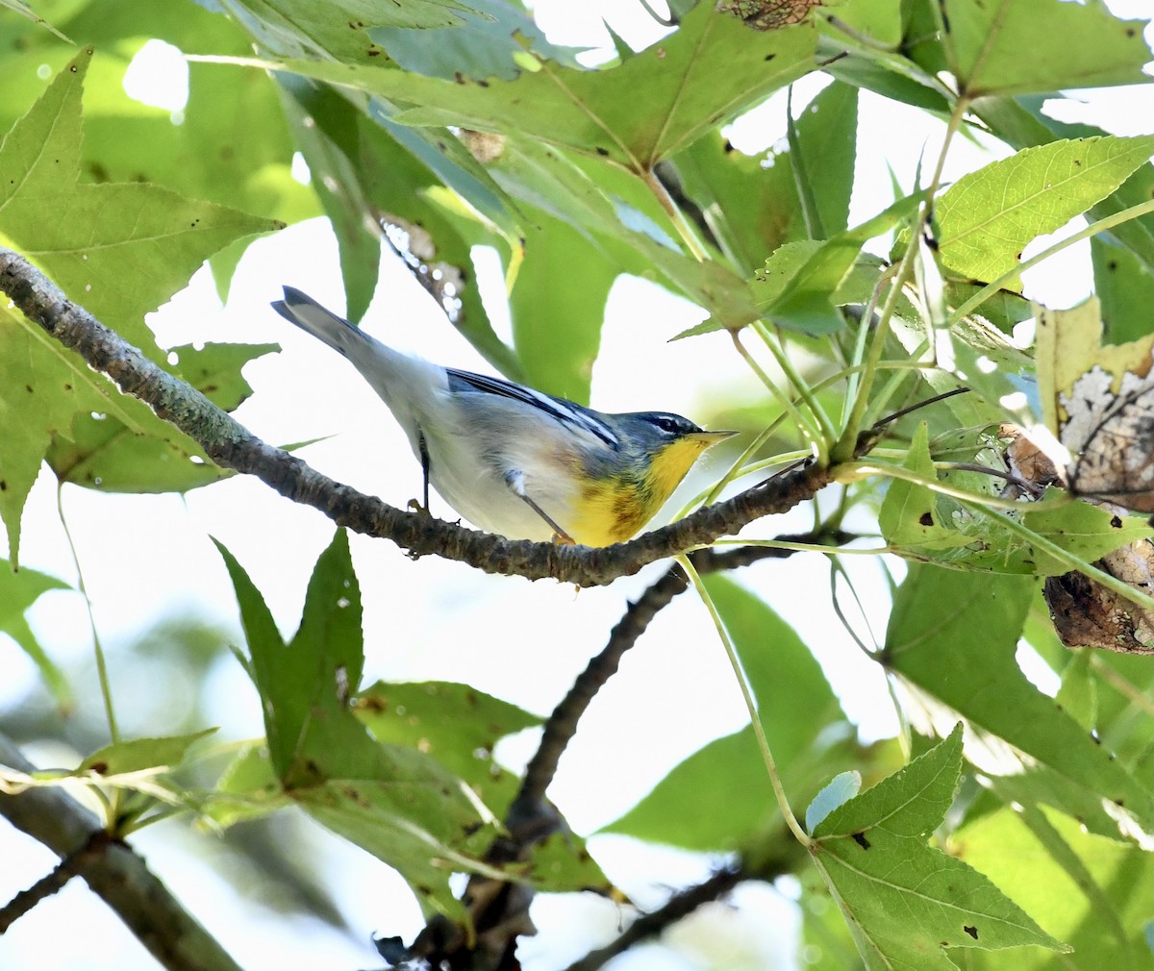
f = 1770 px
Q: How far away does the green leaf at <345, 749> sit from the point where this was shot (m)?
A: 0.406 meters
